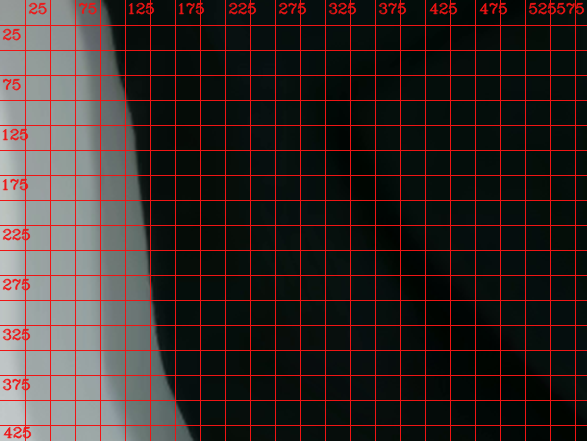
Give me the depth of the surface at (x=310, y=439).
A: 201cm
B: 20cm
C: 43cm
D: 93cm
B
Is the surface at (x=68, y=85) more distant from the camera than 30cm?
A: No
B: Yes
A
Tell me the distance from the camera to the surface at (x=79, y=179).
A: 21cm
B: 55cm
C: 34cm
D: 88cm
A
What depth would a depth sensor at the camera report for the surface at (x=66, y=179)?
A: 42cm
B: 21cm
B
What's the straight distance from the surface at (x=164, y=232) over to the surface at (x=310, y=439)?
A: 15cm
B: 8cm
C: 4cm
C
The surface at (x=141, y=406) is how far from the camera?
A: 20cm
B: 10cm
A
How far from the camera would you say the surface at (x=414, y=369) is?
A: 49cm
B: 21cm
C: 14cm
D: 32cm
B
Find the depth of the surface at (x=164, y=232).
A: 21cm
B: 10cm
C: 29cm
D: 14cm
A
